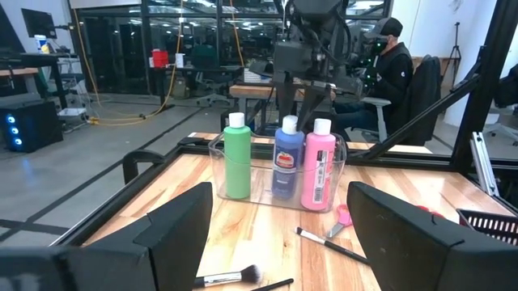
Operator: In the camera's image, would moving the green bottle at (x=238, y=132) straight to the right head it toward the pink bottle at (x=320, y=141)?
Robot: Yes
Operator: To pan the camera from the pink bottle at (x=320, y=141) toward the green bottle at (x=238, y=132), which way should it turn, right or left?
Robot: Left
